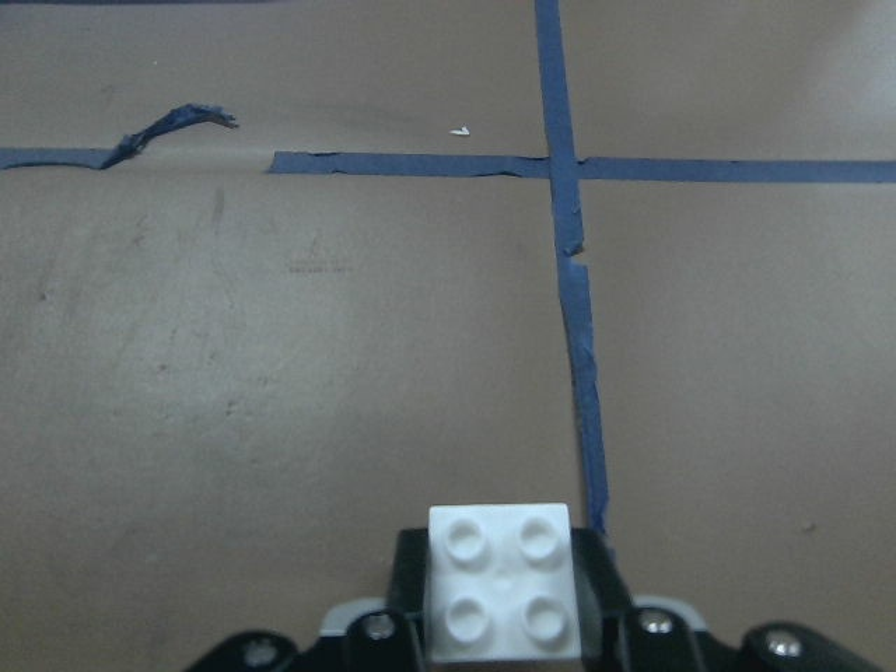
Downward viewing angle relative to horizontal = 63 degrees
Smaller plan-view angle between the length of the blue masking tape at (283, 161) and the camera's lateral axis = 1 degree
